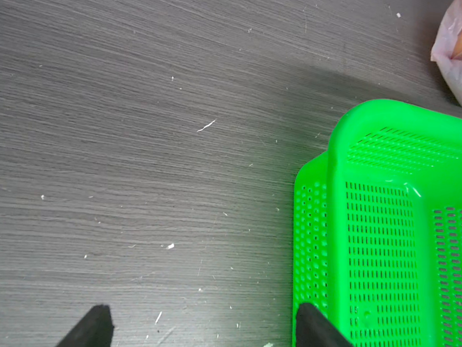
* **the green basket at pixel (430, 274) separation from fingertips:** 38.2 centimeters
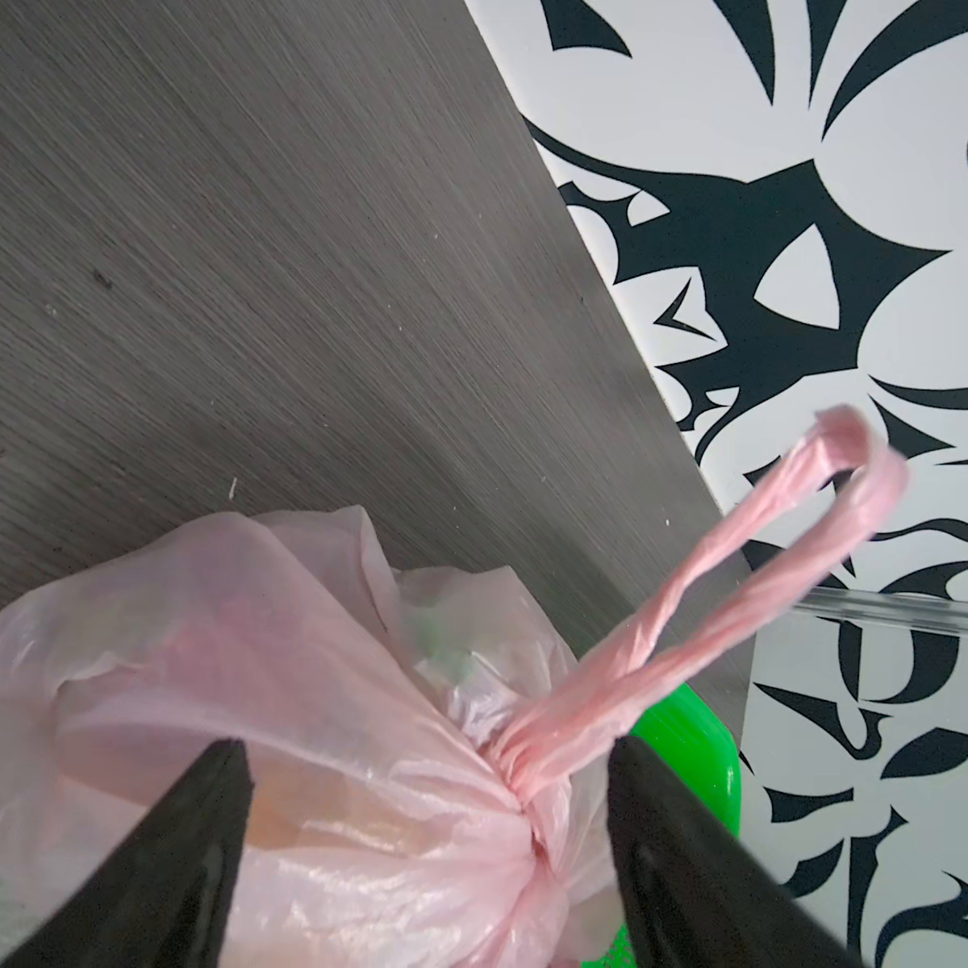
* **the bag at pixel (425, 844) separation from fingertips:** 9.1 centimeters
